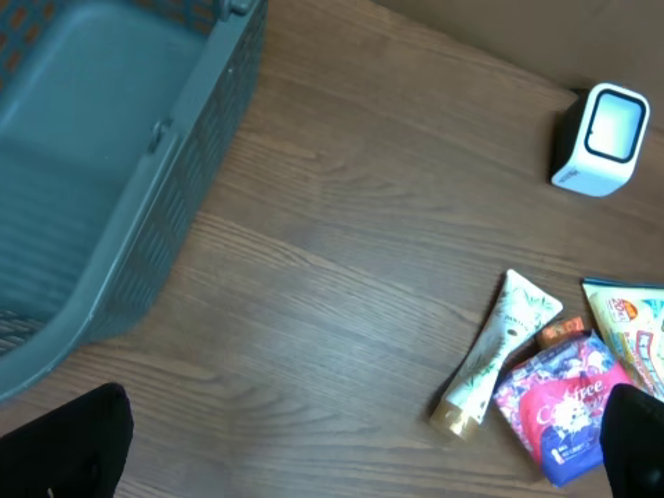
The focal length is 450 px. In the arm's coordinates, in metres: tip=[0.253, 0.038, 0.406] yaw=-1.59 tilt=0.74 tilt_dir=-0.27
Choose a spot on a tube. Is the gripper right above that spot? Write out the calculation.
Tube: pixel (495, 345)
Spot straight below the gripper: (269, 375)
Error right in the picture ≈ 0.247 m
Error up in the picture ≈ 0.036 m
Picture right, in the arm's axes = (cos(yaw), sin(yaw)) = (cos(-1.59), sin(-1.59)) = (-0.019, -1.000)
Picture up, in the arm's axes = (-sin(yaw), cos(yaw)) = (1.000, -0.019)
Move = error right · picture right + error up · picture up = 0.247 · (-0.019, -1.000) + 0.036 · (1.000, -0.019) = (0.031, -0.248) m
New position = tip + move = (0.253, 0.038) + (0.031, -0.248) = (0.284, -0.210) m
Length of the move = √(0.031² + (-0.248)²) = 0.250 m
Lined up (within 0.02 m)? 0.250 ≥ 0.02, so no
